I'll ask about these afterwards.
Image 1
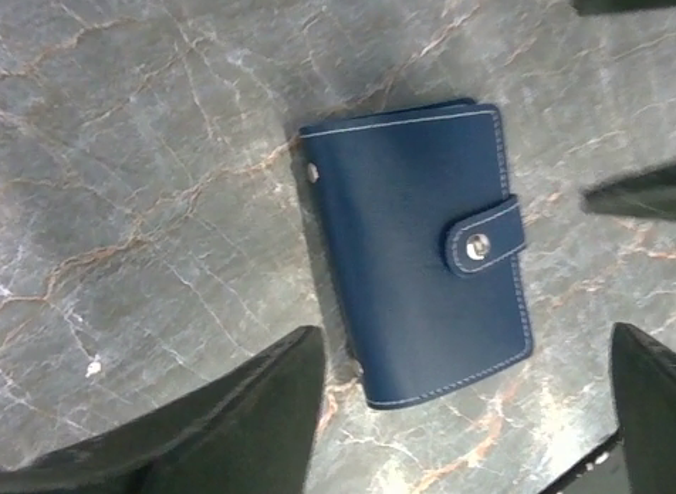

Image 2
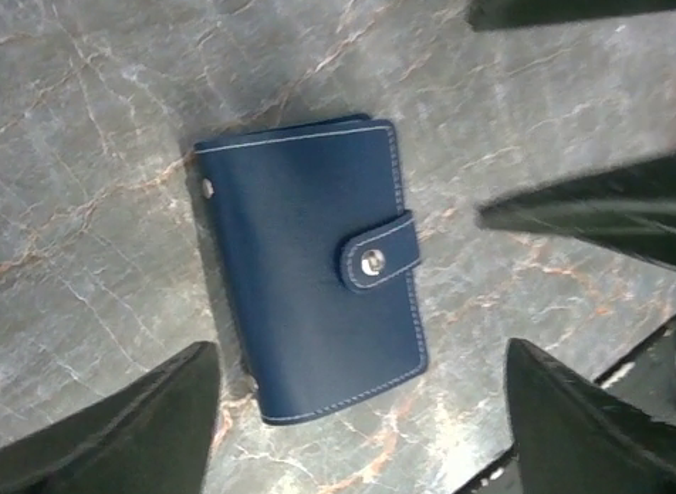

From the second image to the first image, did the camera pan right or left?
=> left
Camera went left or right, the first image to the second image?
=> right
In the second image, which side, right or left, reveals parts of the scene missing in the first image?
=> right
